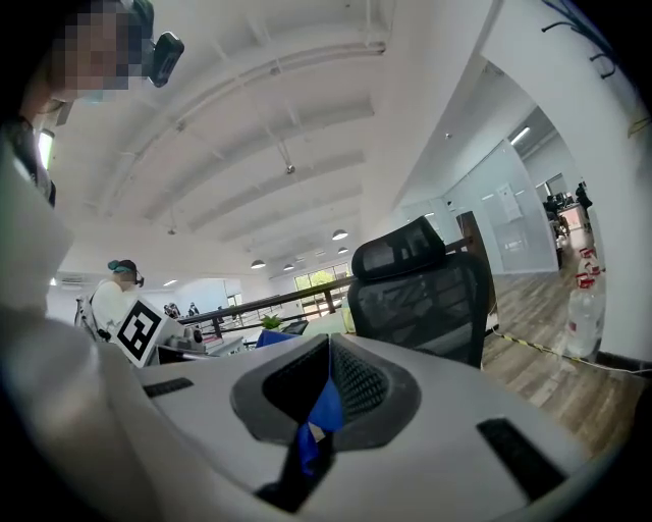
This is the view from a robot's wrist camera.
Q1. What's the front-to-back distance from the spot at (422, 159) to the spot at (340, 211), relative to the camera? Reply in plain English.
A1. In this image, the spot at (340, 211) is behind the spot at (422, 159) by roughly 3.91 m.

Q2. How far back from the lens is the spot at (468, 272)? Reply in plain English.
A2. From the lens, the spot at (468, 272) is about 0.34 m away.

Q3. depth from camera for the spot at (219, 160)
Reply in plain English.
A3. The picture puts the spot at (219, 160) at a depth of 2.20 m.

Q4. Is the spot at (371, 280) further away from the camera than the spot at (326, 174)? Return a boolean.
A4. false

